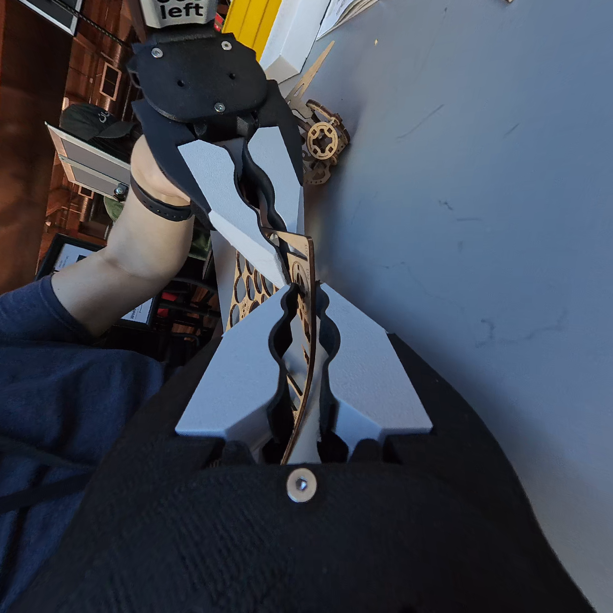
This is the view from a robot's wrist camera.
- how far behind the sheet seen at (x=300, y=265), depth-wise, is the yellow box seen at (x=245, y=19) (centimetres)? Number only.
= 32.0
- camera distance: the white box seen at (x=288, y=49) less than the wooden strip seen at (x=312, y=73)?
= nope
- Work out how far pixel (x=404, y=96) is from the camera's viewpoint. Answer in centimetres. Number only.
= 16.2
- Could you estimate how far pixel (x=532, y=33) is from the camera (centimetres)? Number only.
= 10.5
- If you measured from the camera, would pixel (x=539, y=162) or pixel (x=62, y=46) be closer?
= pixel (x=539, y=162)
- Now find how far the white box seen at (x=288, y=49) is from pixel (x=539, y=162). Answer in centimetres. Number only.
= 39.8
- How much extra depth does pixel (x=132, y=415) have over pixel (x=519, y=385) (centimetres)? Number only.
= 23.3
